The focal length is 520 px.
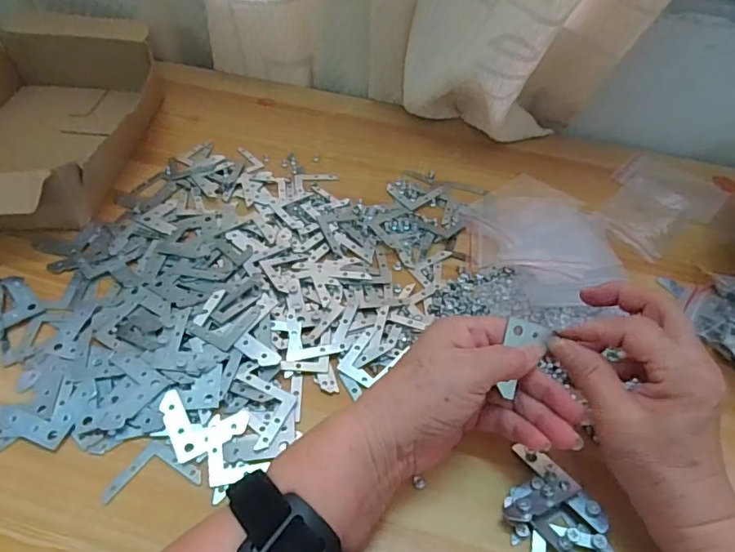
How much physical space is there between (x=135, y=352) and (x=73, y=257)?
0.428 ft

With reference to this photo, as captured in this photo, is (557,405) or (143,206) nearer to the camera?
(557,405)

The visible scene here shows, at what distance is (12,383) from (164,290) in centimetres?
11.4

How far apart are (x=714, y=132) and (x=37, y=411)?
687 mm

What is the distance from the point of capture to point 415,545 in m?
0.289

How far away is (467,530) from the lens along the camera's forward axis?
29.7 centimetres

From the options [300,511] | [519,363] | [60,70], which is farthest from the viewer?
[60,70]

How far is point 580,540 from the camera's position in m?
0.286

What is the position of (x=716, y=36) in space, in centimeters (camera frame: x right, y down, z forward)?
(34.7, -23.8, 52.1)

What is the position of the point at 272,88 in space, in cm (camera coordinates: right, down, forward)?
(-12.1, -23.9, 66.8)

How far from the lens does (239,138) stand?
57.3 cm

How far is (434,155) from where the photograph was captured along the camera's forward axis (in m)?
0.571

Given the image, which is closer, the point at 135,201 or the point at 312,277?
the point at 312,277

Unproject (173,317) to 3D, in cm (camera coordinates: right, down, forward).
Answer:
(-14.0, 3.0, 37.8)

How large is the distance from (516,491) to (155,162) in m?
0.449

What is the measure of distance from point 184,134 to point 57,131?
0.141m

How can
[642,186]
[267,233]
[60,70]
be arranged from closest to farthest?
[267,233]
[642,186]
[60,70]

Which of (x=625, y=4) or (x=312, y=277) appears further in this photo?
(x=625, y=4)

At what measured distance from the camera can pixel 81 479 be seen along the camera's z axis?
30.7 centimetres

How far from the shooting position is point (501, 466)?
1.056 ft

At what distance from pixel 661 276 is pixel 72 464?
18.45 inches

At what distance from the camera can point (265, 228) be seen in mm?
456

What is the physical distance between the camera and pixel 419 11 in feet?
1.759
